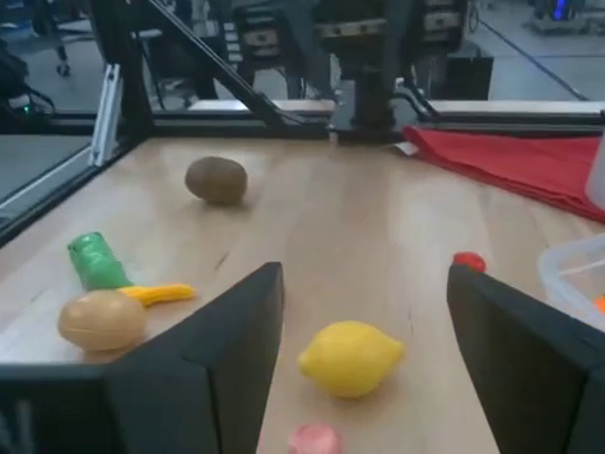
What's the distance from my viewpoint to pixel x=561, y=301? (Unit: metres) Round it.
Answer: 0.22
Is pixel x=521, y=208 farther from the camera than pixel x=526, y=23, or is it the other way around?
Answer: pixel x=526, y=23
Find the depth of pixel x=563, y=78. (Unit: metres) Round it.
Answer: 3.16
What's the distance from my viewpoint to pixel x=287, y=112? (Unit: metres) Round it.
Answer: 0.61
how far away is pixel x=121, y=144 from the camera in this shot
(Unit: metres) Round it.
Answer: 0.62
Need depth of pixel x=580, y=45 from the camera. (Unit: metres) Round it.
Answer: 3.82
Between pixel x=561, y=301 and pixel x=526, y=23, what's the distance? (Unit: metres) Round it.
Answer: 5.31
